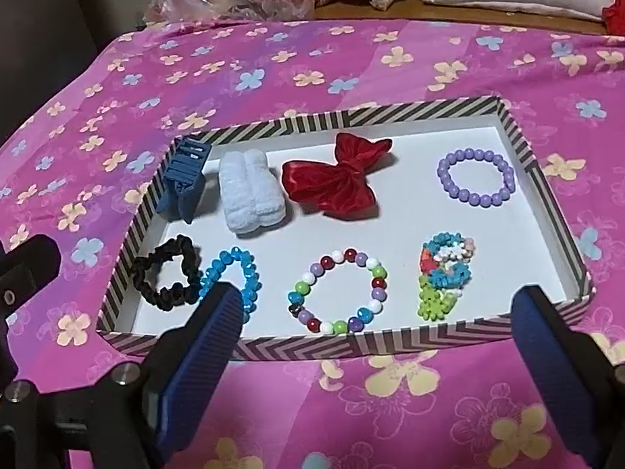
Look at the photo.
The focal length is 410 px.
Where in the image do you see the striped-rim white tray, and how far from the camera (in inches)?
<546, 202>, 11 inches
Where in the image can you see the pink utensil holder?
pink utensil holder not found
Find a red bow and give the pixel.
<338, 177>
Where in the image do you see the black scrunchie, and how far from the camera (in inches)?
<166, 272>, 12 inches
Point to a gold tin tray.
not in the image
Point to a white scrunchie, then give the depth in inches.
<253, 190>, 12 inches
